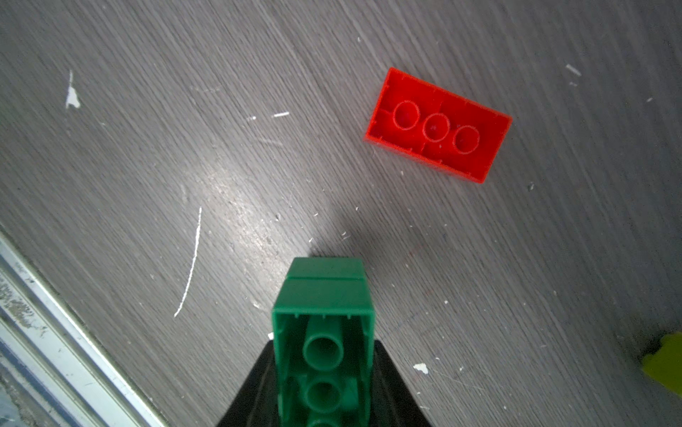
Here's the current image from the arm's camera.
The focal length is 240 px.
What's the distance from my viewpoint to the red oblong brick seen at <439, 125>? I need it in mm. 121
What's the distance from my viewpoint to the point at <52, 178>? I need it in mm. 154
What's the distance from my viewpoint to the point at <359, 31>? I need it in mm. 131
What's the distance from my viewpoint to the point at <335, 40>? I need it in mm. 132
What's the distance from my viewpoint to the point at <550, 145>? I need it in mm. 137
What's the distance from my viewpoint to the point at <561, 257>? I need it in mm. 148
